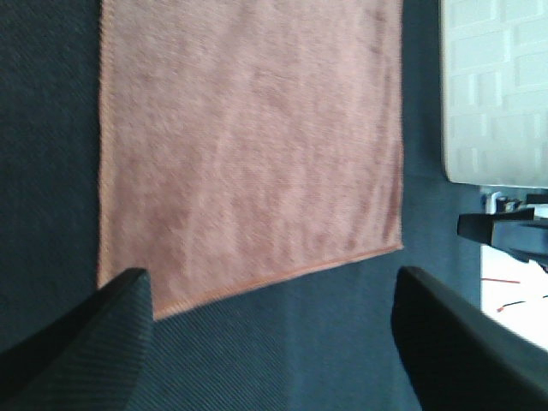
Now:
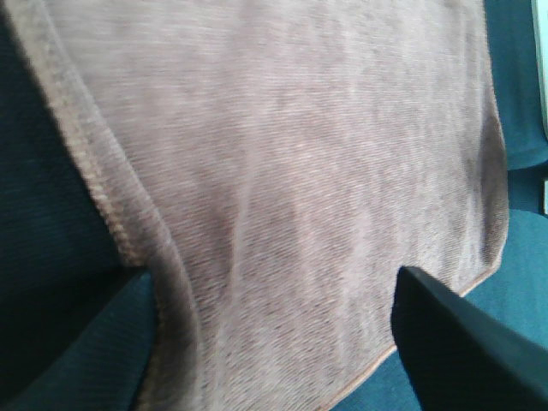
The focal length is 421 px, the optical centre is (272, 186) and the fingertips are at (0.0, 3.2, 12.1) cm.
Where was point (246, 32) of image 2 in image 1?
[240, 24]
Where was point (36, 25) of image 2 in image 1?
out of view
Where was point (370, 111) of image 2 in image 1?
[312, 102]
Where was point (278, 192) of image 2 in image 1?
[248, 130]
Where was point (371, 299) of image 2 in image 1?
[299, 228]
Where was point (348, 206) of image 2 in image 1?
[290, 158]
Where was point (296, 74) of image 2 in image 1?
[267, 61]
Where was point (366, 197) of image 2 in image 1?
[303, 157]
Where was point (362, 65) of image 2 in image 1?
[310, 70]
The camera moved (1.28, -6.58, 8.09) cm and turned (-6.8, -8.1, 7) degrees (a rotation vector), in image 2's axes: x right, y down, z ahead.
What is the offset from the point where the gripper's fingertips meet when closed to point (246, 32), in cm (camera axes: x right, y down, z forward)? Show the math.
Match in image 1: (240, 24)
Lens distortion: small
With the camera's turn undone = (240, 24) rotated by (6.8, 8.1, -7) degrees = (276, -34)
Disparity in y = -34 − 32 = -66 px
Pixels from centre = -34 − 186 = -220 px
Depth = (focal length × move down − pixels from centre × move ahead) ÷ disparity = (421 × (-6.58) − (-220) × 8.09) ÷ (-66) = (-2770.18 − (-1779.8)) ÷ (-66) = -990.38 ÷ (-66) = 15.0 cm
Right of the camera = (x − centre x) × depth ÷ focal length = (246 − 272) × 15.0 ÷ 421 = -0.9 cm
Down from the camera = (y − centre y) × depth ÷ focal length = (32 − 186) × 15.0 ÷ 421 = -5.5 cm
Offset = (right, down, depth) − fingertips = (-0.9, -5.5, 15.0) − (0.0, 3.2, 12.1) = (-0.9, -8.7, 2.9) cm
Is that point where the fingertips would close? no
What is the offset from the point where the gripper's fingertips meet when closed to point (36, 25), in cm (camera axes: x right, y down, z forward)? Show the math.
Match in image 1: out of view, so can't triangulate
Depth by eye ≈ 10.8 cm
Right of the camera = (x − centre x) × depth ÷ focal length = (36 − 272) × 10.8 ÷ 421 = -6.1 cm
Down from the camera = (y − centre y) × depth ÷ focal length = (25 − 186) × 10.8 ÷ 421 = -4.1 cm
Offset = (right, down, depth) − fingertips = (-6.1, -4.1, 10.8) − (0.0, 3.2, 12.1) = (-6.1, -7.3, -1.3) cm
Is that point where the fingertips would close? no
